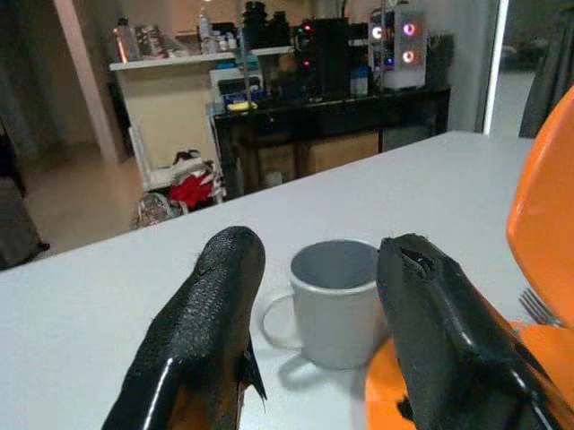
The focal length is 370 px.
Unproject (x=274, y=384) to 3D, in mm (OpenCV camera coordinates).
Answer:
(-12, 129, 279)

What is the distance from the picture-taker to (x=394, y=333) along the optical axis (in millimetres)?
81

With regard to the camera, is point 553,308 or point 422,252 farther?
point 553,308

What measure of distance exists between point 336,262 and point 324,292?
6.0cm

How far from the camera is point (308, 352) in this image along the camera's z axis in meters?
0.289

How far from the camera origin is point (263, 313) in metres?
0.300

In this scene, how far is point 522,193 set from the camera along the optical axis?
0.630 feet

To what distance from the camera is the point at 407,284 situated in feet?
0.256

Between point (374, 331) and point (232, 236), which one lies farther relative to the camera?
point (374, 331)

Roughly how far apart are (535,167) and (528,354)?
16.4 centimetres

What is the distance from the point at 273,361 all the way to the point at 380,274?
9.15 inches

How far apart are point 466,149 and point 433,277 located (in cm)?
88.9

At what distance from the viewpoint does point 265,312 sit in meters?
0.301

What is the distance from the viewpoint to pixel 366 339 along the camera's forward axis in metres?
0.277

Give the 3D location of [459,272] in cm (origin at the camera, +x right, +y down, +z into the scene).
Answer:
(3.3, 1.1, 7.1)

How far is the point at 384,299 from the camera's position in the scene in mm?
91

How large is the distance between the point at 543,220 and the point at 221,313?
0.192m

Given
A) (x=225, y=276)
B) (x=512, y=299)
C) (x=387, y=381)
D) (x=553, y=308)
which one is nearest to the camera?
(x=225, y=276)

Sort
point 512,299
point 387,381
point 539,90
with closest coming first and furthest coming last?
point 387,381 < point 512,299 < point 539,90

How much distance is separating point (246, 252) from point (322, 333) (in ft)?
0.700

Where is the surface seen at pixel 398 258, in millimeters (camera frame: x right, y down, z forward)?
(24, 10, 82)

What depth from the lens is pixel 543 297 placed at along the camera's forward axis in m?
0.189
